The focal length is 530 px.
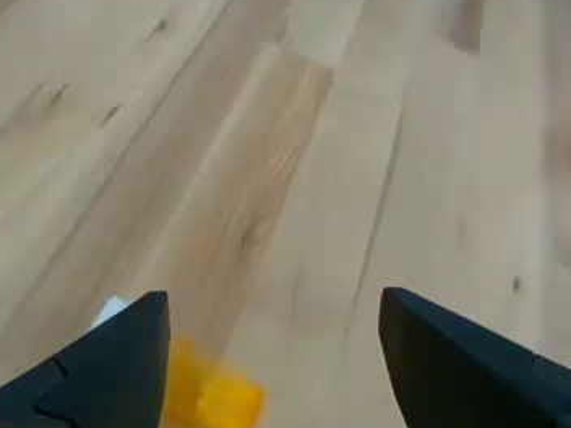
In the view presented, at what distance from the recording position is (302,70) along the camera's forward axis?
1.027ft

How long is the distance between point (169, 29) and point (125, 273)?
6.26 inches

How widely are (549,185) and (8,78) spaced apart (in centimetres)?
30.2

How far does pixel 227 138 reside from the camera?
0.264 metres

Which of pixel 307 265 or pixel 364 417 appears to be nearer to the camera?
pixel 364 417

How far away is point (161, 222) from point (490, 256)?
167 mm

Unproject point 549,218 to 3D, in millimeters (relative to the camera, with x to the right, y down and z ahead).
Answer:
(145, 2, 309)

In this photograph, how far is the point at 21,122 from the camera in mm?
227

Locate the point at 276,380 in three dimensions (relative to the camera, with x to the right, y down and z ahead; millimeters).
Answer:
(-4, 63, 200)

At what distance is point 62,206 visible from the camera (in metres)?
0.210

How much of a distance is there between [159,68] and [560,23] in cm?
34.6

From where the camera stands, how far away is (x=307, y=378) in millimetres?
205

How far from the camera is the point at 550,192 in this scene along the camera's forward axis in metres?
0.323

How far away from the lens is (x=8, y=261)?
0.189 m

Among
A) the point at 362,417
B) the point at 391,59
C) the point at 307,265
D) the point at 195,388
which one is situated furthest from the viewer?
the point at 391,59

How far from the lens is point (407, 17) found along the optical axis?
0.385 m

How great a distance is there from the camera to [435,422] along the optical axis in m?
0.087

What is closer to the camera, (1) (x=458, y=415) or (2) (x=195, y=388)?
(1) (x=458, y=415)

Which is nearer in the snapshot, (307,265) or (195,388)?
(195,388)

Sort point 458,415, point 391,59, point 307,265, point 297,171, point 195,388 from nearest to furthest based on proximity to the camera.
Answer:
1. point 458,415
2. point 195,388
3. point 307,265
4. point 297,171
5. point 391,59

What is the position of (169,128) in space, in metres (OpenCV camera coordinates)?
(-0.057, -0.042, 0.254)

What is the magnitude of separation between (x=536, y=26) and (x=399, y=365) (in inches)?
16.42

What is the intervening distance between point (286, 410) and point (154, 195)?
0.106m
